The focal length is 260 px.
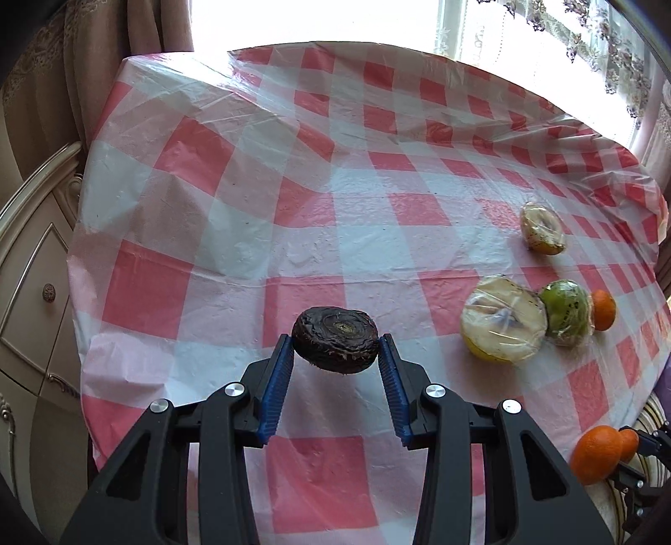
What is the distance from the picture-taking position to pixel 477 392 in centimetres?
13.4

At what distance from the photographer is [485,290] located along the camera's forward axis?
5.93 inches

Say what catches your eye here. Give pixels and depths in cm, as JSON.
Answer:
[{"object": "checked tablecloth", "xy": [336, 201], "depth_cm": 24.8}]

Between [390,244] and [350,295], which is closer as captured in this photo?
[350,295]

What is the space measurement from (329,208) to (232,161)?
0.10m

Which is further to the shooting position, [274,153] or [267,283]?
[274,153]

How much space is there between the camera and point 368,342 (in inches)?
4.45

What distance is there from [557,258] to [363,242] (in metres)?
0.23

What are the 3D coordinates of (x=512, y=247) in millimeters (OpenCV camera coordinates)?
(180, -32, 220)

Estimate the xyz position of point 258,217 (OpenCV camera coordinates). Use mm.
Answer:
(-66, -51, 206)

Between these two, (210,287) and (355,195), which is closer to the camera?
(210,287)

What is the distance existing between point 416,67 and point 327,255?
44.2cm

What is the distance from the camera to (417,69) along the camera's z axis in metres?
0.36

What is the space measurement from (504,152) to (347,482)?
58.6cm

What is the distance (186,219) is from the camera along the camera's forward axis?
0.517ft

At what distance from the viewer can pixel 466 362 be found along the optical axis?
14.7cm

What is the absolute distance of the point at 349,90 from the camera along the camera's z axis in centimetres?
34.9

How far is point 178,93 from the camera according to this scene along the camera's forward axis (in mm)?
140
